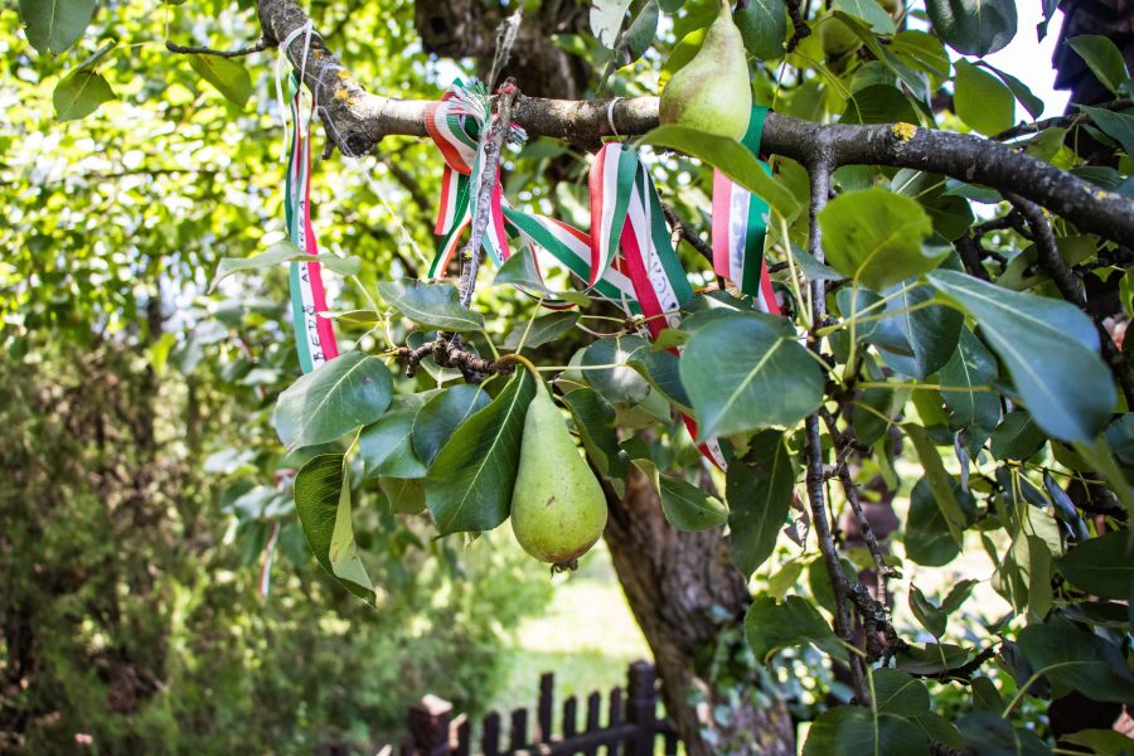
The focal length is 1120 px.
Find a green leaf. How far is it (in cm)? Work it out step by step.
Pixel: (1041, 353)
Endpoints: (955, 271), (1106, 422)
Size in pixels = sqrt((1106 - 955)^2 + (422 - 271)^2) = 214 px
True size: about 7.6 cm
Distance from the camera = focal length * true size / size in pixels = 1120 * 7.6 / 214 = 39.8 cm
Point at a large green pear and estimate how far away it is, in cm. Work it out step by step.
Pixel: (555, 490)
Endpoints: (541, 383), (566, 568)
Size in pixels = sqrt((566 - 541)^2 + (568 - 383)^2) = 187 px
True size: about 8.3 cm
Distance from the camera = focal length * true size / size in pixels = 1120 * 8.3 / 187 = 49.7 cm
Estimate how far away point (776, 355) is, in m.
0.436
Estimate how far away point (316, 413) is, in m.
0.513
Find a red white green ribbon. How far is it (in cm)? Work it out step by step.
Pixel: (640, 248)
Endpoints: (605, 145), (721, 468)
Size in pixels = sqrt((721 - 605)^2 + (468 - 145)^2) = 343 px
True size: about 18.0 cm
Distance from the camera = focal length * true size / size in pixels = 1120 * 18.0 / 343 = 58.8 cm
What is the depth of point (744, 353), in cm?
43.2
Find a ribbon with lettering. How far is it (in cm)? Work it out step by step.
Pixel: (304, 240)
Endpoints: (294, 73), (314, 368)
Size in pixels = sqrt((314 - 294)^2 + (368 - 73)^2) = 296 px
True size: about 17.2 cm
Distance from the camera = focal length * true size / size in pixels = 1120 * 17.2 / 296 = 65.1 cm
